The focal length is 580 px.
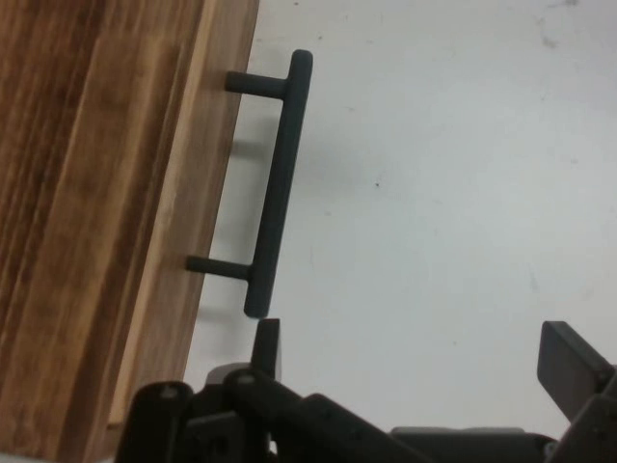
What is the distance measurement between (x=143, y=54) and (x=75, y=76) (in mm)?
38

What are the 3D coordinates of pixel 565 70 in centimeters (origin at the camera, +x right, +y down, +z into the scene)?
(19.9, -12.4, 45.8)

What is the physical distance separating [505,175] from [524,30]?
4.86 inches

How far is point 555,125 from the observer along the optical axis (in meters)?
0.447

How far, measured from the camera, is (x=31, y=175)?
1.006 feet

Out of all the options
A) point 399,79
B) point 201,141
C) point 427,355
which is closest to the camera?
point 201,141

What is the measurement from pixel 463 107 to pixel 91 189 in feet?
0.938

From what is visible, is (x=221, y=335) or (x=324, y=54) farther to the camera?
(x=324, y=54)

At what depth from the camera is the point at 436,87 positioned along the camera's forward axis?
45.9cm

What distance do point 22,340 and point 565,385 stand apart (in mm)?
245

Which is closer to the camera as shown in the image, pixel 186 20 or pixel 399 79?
pixel 186 20

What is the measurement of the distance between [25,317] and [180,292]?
0.094m

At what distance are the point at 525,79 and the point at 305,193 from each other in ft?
0.636

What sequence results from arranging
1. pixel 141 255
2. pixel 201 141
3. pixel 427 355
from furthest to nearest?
pixel 427 355
pixel 201 141
pixel 141 255

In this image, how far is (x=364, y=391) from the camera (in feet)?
1.326

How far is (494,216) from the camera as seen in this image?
43.1 centimetres

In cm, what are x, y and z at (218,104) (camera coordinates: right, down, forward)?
(-6.0, -8.3, 38.3)

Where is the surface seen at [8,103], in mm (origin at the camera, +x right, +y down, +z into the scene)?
(-162, -69, 317)

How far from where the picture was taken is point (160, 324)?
0.329 meters

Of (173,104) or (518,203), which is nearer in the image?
(173,104)

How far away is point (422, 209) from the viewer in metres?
0.434

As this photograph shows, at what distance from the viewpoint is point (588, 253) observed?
42.2 cm

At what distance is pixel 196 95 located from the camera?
1.078 feet
